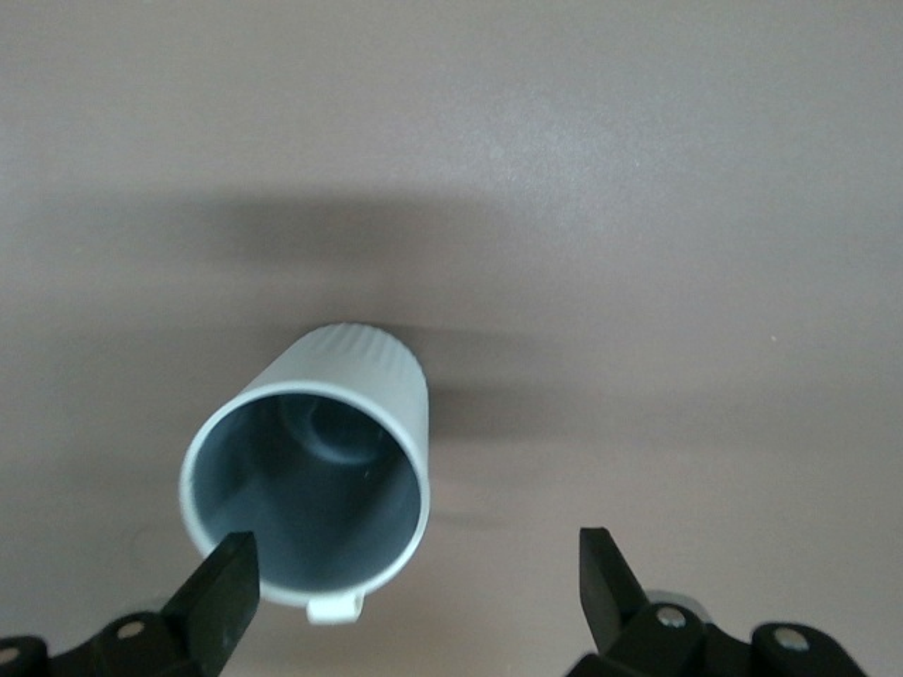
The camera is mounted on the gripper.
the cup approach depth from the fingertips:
98 mm
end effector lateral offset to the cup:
59 mm left
